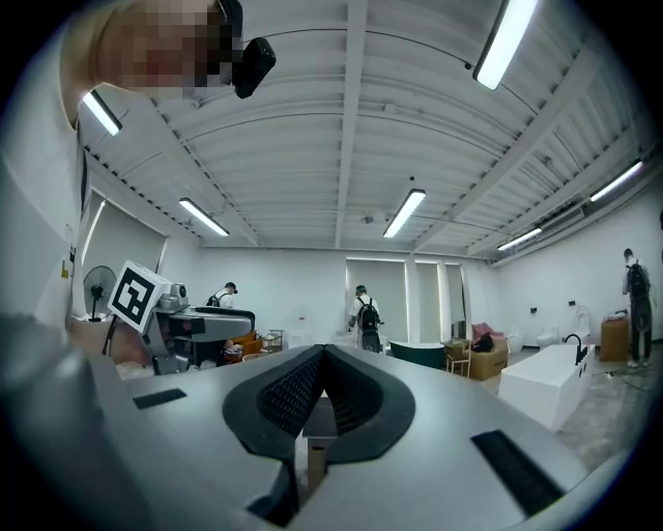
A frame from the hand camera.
Quick one: depth of pixel (380, 206)? Roughly is fine. Reply in plain English. -> Judging by eye, pixel (380, 206) is 8 ft from the camera.
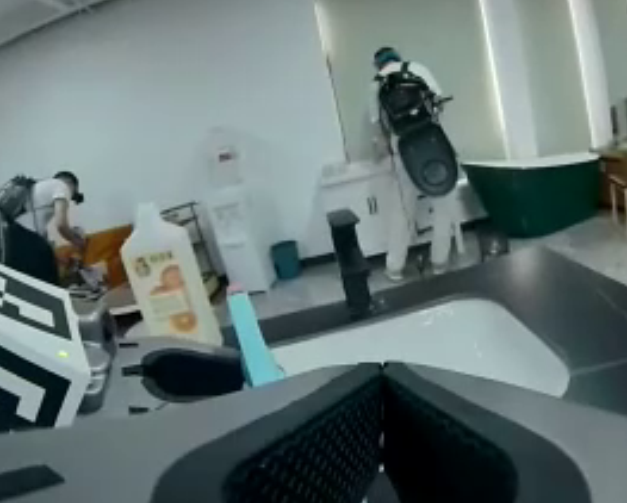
Quick one: depth of pixel (287, 268)? Roughly is fine. Reply in plain English. -> Judging by eye, pixel (287, 268) is 10 ft from the camera.
